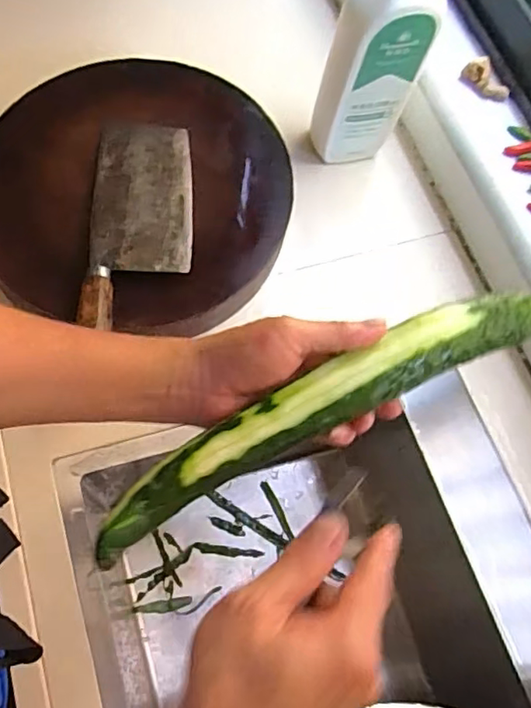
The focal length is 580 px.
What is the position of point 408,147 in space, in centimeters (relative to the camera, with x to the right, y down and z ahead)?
(16.3, -25.1, 76.9)

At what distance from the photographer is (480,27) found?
0.740 m

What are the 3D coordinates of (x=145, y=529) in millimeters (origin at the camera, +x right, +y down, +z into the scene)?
(-78, 112, 350)

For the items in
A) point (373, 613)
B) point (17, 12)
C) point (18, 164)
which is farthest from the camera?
point (17, 12)

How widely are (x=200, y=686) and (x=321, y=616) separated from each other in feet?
0.215

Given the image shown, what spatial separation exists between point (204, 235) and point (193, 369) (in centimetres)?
28.2

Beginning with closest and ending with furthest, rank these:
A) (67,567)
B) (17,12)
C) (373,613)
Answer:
1. (373,613)
2. (67,567)
3. (17,12)

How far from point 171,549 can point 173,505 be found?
41.9 centimetres

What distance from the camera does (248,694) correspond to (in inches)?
9.86

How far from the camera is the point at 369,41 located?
0.604 m

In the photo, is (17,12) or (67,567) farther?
(17,12)

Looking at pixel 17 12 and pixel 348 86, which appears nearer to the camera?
pixel 348 86

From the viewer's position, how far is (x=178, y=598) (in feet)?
2.346

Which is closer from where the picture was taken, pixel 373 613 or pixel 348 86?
pixel 373 613

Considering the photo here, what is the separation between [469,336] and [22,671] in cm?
47.3

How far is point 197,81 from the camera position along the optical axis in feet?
2.337

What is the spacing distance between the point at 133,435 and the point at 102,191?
0.272 metres

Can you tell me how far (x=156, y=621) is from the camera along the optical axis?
0.702 meters

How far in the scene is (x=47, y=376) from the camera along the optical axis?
360 mm

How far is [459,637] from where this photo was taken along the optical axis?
854mm

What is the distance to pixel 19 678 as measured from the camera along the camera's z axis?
0.481 m

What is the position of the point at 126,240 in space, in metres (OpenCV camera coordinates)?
(-0.151, -0.118, 0.596)

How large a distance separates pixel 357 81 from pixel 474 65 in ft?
0.527
